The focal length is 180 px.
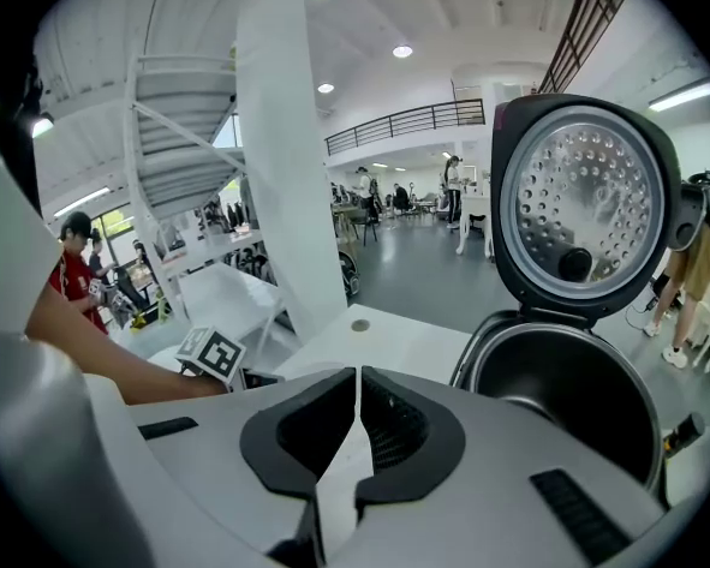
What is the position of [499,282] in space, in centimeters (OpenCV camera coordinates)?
(150.8, -0.6, 159.1)

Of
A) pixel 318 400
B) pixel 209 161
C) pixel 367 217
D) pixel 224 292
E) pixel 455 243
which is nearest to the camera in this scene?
pixel 318 400

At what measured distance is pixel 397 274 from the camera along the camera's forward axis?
2.093m

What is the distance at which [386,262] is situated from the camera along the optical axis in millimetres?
2402

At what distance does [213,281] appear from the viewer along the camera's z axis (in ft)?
5.096

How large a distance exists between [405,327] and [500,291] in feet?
5.285

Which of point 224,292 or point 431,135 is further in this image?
point 431,135

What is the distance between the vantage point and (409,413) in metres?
0.065

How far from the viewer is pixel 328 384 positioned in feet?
0.273

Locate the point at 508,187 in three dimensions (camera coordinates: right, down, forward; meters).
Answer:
(0.174, -0.109, 0.151)

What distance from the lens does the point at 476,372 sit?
158 mm

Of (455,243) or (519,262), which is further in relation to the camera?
(455,243)

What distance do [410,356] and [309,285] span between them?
0.512m

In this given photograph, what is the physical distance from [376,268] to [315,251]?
1.621 m

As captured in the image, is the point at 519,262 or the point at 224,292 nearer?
the point at 519,262

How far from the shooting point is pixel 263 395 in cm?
6.9

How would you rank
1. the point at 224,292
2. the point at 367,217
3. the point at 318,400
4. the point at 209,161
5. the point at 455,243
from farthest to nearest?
the point at 367,217 → the point at 455,243 → the point at 224,292 → the point at 209,161 → the point at 318,400

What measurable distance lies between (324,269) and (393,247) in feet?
7.306

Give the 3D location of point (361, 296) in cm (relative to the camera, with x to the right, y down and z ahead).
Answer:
(6.1, 12.1, 180.7)

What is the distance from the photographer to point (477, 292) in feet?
5.093

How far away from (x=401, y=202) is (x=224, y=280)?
4.409 meters

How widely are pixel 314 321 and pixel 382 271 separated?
1502mm

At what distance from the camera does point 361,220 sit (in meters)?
2.929
